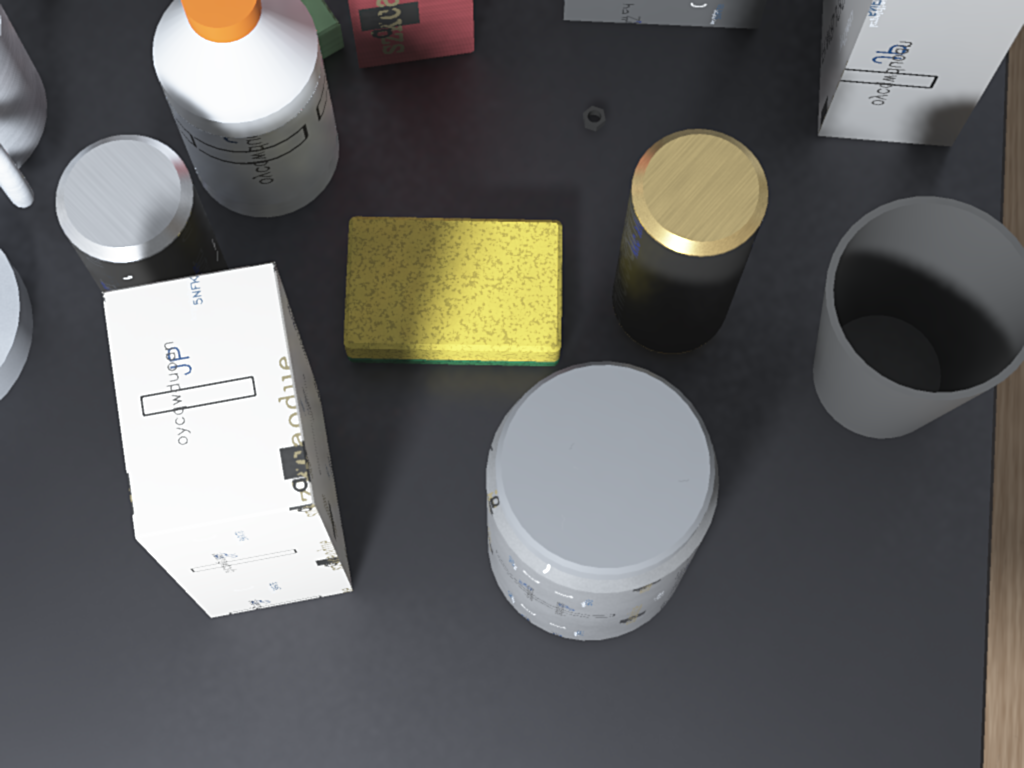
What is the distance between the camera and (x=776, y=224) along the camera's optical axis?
836 mm

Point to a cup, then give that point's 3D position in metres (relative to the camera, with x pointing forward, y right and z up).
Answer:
[918, 315], at (0.809, 0.182, 0.031)

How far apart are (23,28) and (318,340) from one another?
0.214 meters

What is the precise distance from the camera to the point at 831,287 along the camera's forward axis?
715mm

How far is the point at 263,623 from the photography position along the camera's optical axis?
2.565 ft

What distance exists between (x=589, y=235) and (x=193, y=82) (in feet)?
0.665

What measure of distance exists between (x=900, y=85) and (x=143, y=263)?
1.110ft

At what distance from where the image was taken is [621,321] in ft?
2.660

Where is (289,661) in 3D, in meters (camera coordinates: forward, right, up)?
(0.777, -0.096, -0.120)

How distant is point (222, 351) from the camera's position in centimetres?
63.8

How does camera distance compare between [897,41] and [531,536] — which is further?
[897,41]

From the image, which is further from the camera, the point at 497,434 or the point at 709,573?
the point at 709,573

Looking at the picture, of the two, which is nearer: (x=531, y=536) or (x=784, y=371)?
(x=531, y=536)

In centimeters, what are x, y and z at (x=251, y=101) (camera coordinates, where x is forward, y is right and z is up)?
(73.2, -10.6, 11.5)

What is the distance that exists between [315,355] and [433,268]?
2.67 inches

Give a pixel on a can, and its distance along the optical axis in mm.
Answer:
(135,214), 692 mm

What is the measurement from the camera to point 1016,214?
152.3cm

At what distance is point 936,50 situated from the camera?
0.759 metres

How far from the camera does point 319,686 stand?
774 millimetres
